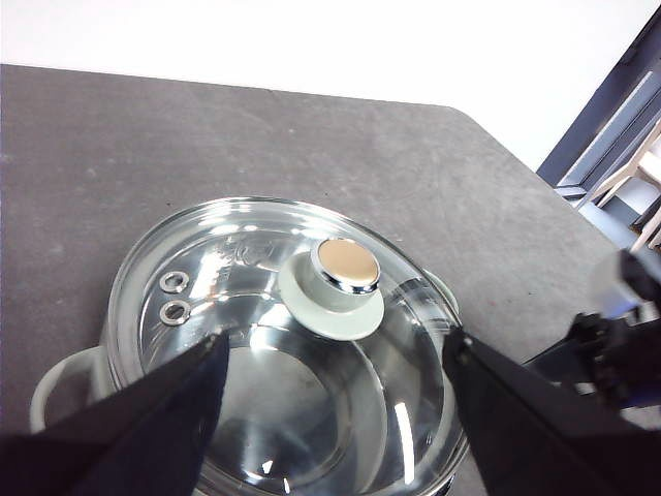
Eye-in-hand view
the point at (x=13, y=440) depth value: 0.054 m.
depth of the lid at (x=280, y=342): 0.407 m.
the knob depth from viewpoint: 0.256 m.
